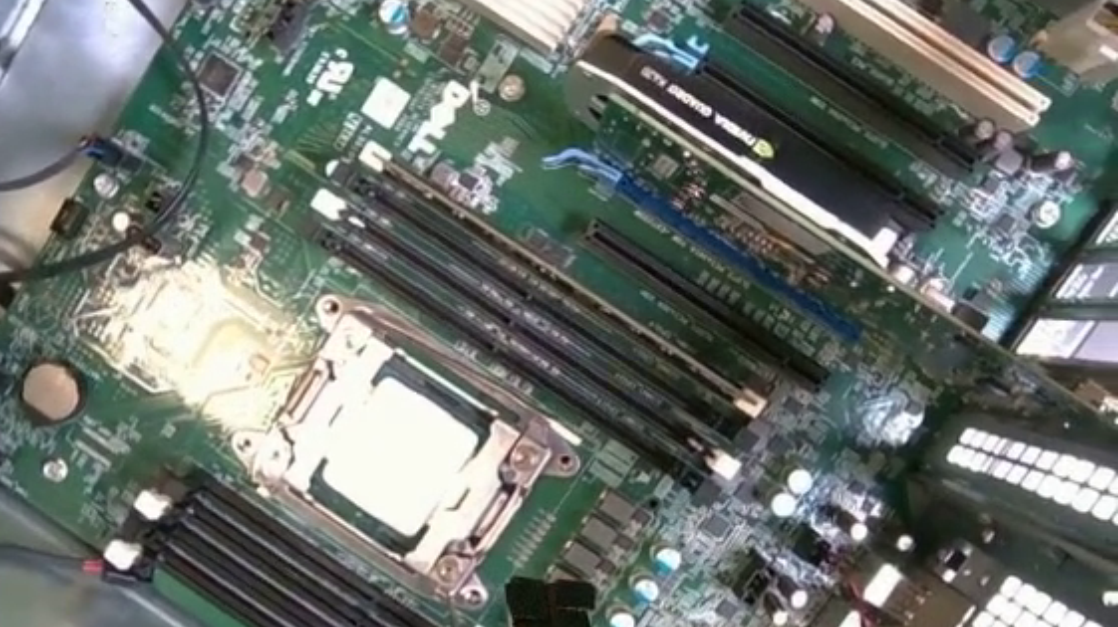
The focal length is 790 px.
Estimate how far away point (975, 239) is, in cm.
25.2
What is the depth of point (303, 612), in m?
0.272
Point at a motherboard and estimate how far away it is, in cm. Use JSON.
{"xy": [620, 209], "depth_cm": 25.9}
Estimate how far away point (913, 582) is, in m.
0.246
